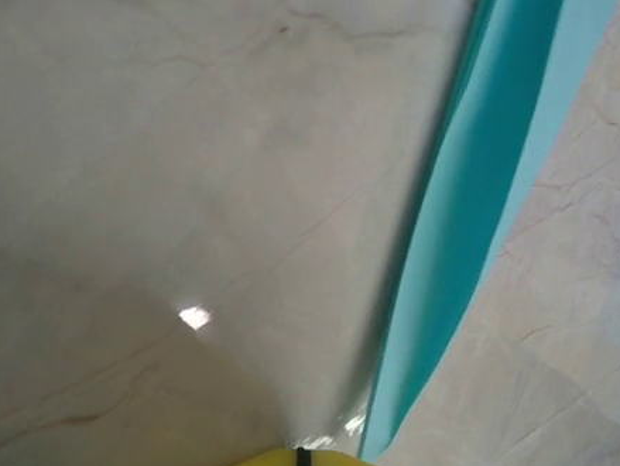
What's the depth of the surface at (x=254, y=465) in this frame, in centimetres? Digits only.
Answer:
8.0
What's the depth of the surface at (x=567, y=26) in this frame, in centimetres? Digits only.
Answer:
11.7
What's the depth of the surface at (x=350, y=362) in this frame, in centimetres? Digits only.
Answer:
9.6
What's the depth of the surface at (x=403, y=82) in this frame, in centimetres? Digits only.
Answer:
8.8
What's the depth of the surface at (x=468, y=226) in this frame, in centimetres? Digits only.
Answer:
10.6
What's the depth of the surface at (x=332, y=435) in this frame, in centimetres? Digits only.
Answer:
9.8
